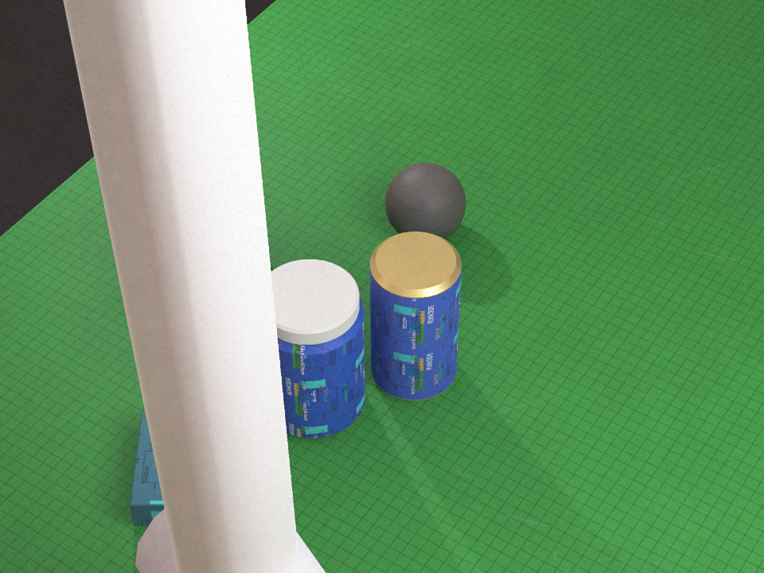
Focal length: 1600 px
Quick one: depth of the jar at (319, 346)? Approx. 111.1 cm
Range to the ball at (426, 200)? Approx. 127.8 cm
What's the as-the-crow-flies distance from the ball at (426, 200) to the jar at (319, 346)? Approx. 21.5 cm
Is it the case that the surface at (124, 180) lies farther from the camera than the surface at (443, 205)? Return a boolean. False
depth of the surface at (21, 235) Approx. 133.4 cm
